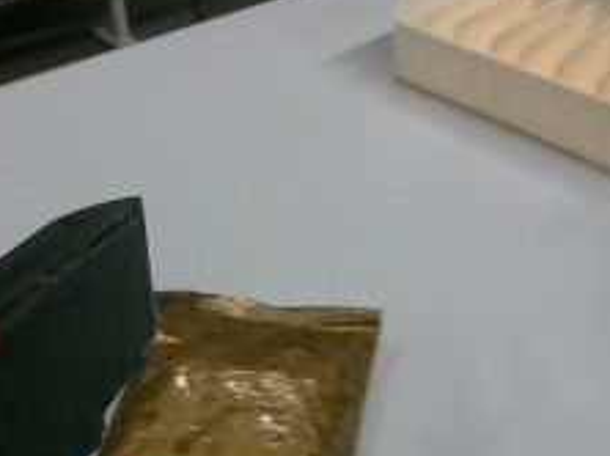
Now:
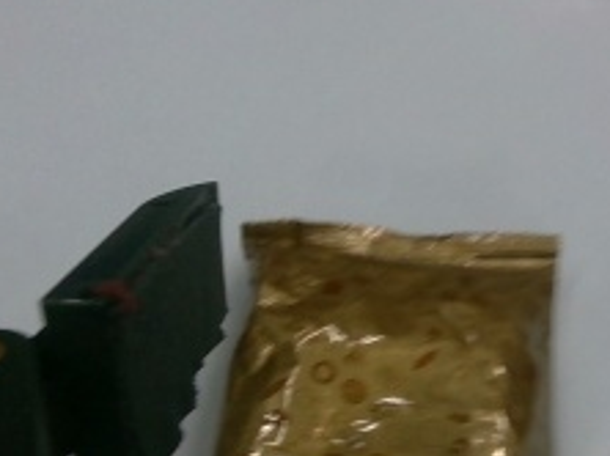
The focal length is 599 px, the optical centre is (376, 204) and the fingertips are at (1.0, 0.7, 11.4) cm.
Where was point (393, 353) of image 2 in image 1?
[241, 378]
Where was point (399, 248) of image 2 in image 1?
[267, 315]
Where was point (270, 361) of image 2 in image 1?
[152, 379]
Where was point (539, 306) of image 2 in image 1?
[364, 358]
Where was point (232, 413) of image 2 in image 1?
[120, 413]
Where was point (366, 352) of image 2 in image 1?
[222, 376]
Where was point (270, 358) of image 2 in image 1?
[153, 378]
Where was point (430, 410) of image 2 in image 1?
[260, 414]
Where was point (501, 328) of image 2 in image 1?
[323, 366]
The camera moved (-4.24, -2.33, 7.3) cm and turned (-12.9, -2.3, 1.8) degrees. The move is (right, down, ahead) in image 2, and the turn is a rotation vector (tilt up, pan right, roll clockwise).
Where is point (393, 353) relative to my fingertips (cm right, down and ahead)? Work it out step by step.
Match in image 1: (241, 378)
Lens distortion: small
Corrected for the turn = (241, 378) rotated by (12.9, 2.3, -1.8) degrees = (274, 241)
Shift in x = 274 - 393 = -119 px
Pixels from centre = 274 - 376 = -102 px
Depth = (focal length * move right - pixels from centre * move ahead) / shift = (599 * (-4.24) - (-102) * 7.3) / (-119) = (-2539.76 - (-744.6)) / (-119) = -1795.16 / (-119) = 15.1 cm
Right of the camera = (x - centre x) * depth / focal length = (393 - 376) * 15.1 / 599 = 0.4 cm
Down from the camera = (y - centre y) * depth / focal length = (353 - 204) * 15.1 / 599 = 3.8 cm
From the fingertips = (right, down, depth) - fingertips = (0.4, 3.8, 15.1) - (1.0, 0.7, 11.4) = (-0.6, 3.1, 3.7) cm
Between the fingers? no
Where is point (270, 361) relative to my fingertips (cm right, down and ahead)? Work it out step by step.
Match in image 1: (152, 379)
Lens distortion: small
Corrected for the turn = (152, 379) rotated by (12.9, 2.3, -1.8) degrees = (190, 244)
Shift in y = 244 - 361 = -117 px
Pixels from centre = 244 - 204 = 40 px
Depth = (focal length * move down - pixels from centre * move ahead) / shift = (599 * (-2.33) - 40 * 7.3) / (-117) = (-1395.67 - 292) / (-117) = -1687.67 / (-117) = 14.4 cm
Right of the camera = (x - centre x) * depth / focal length = (270 - 376) * 14.4 / 599 = -2.5 cm
Down from the camera = (y - centre y) * depth / focal length = (361 - 204) * 14.4 / 599 = 3.8 cm
From the fingertips = (right, down, depth) - fingertips = (-2.5, 3.8, 14.4) - (1.0, 0.7, 11.4) = (-3.5, 3.1, 3.0) cm
Between the fingers? no
